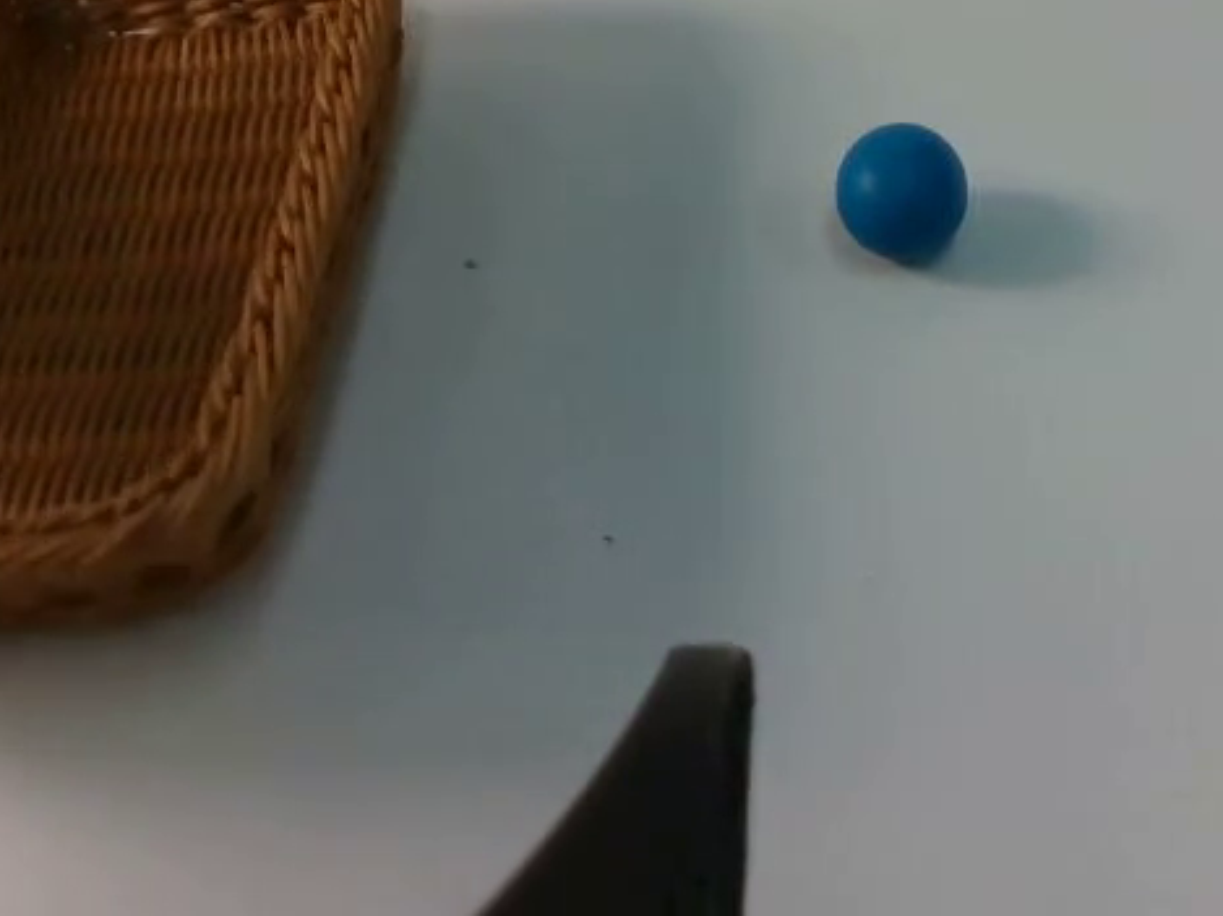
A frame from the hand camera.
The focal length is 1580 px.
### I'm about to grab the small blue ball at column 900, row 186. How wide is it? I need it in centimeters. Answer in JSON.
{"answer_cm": 4.2}

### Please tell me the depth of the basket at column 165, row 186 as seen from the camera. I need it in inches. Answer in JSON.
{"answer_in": 21.3}

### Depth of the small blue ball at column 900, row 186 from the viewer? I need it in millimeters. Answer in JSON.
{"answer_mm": 489}

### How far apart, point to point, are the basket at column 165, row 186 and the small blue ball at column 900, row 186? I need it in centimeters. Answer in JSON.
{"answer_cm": 25.1}

